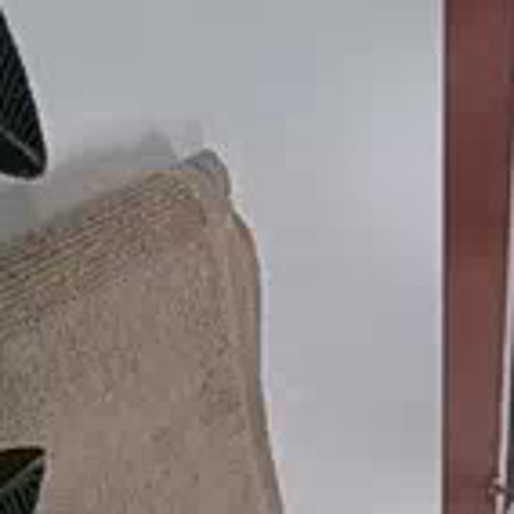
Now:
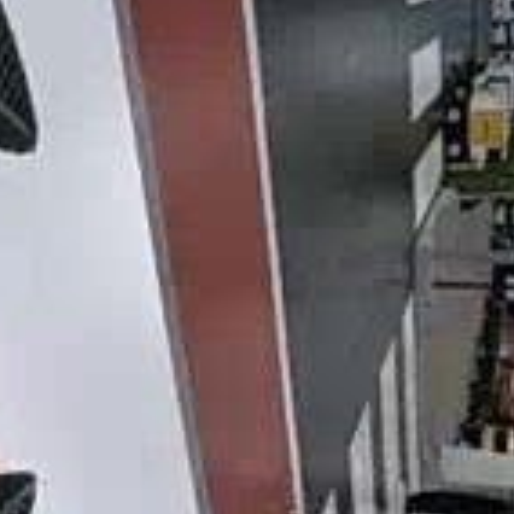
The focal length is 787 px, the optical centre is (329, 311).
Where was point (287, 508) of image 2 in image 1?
[490, 475]
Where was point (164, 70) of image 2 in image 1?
hidden
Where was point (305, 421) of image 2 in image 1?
out of view
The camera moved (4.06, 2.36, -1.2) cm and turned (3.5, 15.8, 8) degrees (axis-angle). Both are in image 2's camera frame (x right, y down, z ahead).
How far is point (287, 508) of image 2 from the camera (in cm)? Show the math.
Match in image 1: (490, 475)
Lens distortion: small
Without the rotation = (490, 475) rotated by (-3.5, -15.8, -8) degrees = (296, 513)
Shift in x = 296 - 287 = 9 px, too small to triangulate
Depth ≈ 361.9 cm
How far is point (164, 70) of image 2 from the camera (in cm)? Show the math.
Match in image 1: hidden, so can't triangulate
Depth ≈ 231.3 cm
